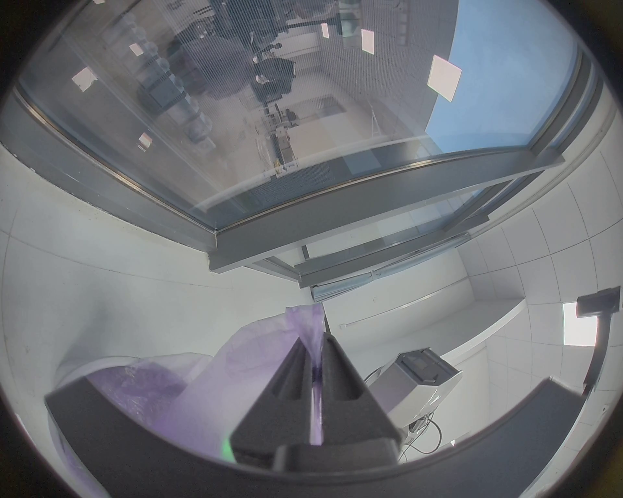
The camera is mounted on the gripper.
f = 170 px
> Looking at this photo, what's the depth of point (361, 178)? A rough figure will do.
60 cm
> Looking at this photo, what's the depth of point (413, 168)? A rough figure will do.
57 cm
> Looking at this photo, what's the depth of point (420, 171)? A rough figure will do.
56 cm
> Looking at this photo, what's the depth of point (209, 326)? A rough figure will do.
54 cm
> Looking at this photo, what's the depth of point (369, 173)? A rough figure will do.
60 cm
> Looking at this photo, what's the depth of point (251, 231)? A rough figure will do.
61 cm
